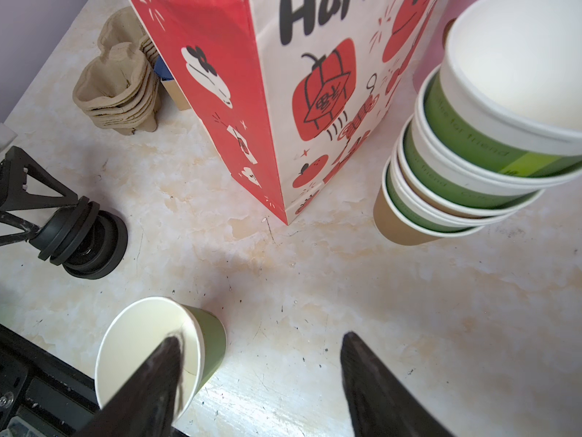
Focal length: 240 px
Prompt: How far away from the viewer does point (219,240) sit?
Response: About 31.6cm.

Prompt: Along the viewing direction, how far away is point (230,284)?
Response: About 29.9cm.

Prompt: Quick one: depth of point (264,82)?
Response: About 10.2cm.

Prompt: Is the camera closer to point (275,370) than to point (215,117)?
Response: No.

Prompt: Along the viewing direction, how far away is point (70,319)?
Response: About 29.6cm.

